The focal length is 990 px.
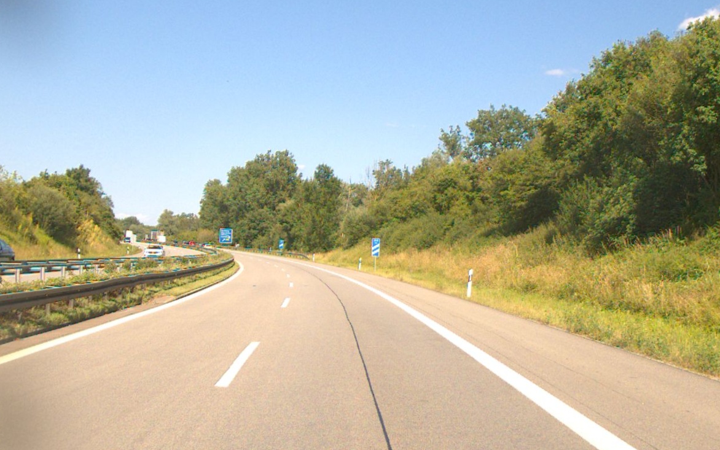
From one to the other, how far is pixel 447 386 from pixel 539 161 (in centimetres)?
4843

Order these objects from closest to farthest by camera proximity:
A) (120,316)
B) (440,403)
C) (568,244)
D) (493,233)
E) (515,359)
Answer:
(440,403) < (515,359) < (120,316) < (568,244) < (493,233)

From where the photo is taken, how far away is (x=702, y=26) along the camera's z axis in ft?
101

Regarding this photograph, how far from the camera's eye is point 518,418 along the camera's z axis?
9396mm

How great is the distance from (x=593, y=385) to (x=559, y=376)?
882 millimetres

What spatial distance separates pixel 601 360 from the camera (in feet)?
47.9

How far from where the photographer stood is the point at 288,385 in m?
11.8

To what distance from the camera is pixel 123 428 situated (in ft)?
29.2

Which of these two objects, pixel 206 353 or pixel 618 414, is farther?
pixel 206 353

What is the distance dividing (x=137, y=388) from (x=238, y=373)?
1.84 metres

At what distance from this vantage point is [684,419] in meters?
9.37

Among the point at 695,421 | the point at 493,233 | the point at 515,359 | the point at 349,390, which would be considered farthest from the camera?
the point at 493,233

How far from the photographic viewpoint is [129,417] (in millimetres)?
9472

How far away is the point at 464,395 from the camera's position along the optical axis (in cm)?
1076

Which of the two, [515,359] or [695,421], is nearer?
[695,421]

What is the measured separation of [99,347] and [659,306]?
1599 cm

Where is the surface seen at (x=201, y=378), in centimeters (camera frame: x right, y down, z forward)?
(-199, 184, 1244)

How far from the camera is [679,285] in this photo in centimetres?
2726

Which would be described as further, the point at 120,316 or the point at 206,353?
the point at 120,316

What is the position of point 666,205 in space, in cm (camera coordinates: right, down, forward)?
(1148, -70, 3705)

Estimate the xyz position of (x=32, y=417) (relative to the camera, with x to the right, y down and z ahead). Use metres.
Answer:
(-3.15, 1.76, 9.53)

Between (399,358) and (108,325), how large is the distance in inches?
367

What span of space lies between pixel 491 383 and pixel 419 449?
169 inches
